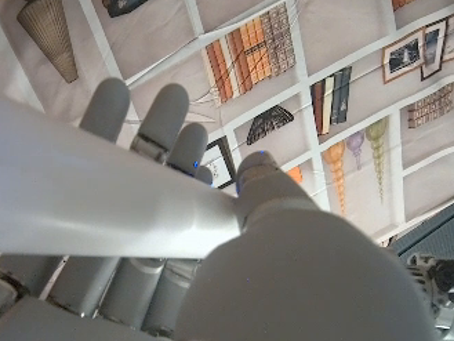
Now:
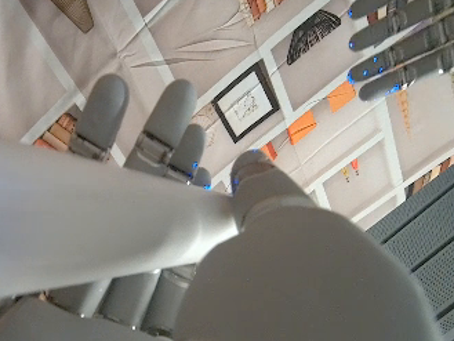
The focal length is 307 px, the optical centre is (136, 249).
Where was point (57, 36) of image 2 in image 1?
[41, 81]
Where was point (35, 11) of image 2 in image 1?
[22, 55]
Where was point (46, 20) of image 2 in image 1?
[32, 64]
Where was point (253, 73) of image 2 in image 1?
[216, 147]
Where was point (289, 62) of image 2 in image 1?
[248, 143]
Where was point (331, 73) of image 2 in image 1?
[283, 159]
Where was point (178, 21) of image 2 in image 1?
[155, 90]
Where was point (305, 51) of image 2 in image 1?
[262, 137]
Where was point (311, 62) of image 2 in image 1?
[266, 146]
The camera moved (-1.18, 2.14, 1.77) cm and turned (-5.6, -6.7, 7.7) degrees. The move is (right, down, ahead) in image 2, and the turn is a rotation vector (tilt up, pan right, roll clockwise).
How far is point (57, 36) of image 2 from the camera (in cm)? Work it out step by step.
Match in image 1: (41, 81)
Lens distortion: small, but non-square pixels can throw off triangulation
Estimated depth ~ 49.7 cm
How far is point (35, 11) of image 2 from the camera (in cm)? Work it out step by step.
Match in image 1: (22, 55)
Lens distortion: small, but non-square pixels can throw off triangulation
Estimated depth ~ 47.9 cm
